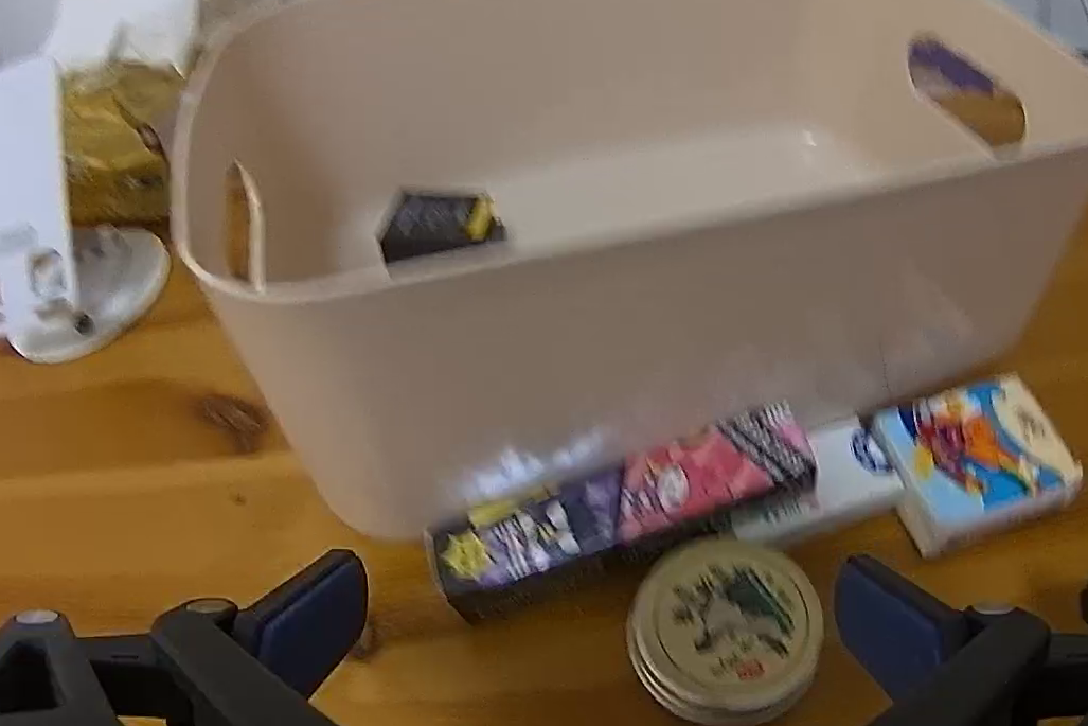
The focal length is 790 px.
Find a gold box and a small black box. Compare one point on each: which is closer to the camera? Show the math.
Gold box: at (111, 148), depth ≈ 33.1 cm
Small black box: at (440, 225), depth ≈ 29.6 cm
Depths: 29.6 < 33.1
Closer to the camera: small black box
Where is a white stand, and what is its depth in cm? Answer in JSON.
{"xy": [16, 212], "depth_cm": 26.0}
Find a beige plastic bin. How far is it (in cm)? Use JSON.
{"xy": [657, 318], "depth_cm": 18.0}
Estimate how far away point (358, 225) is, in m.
0.340
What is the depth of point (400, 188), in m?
0.344
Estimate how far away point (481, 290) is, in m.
0.158
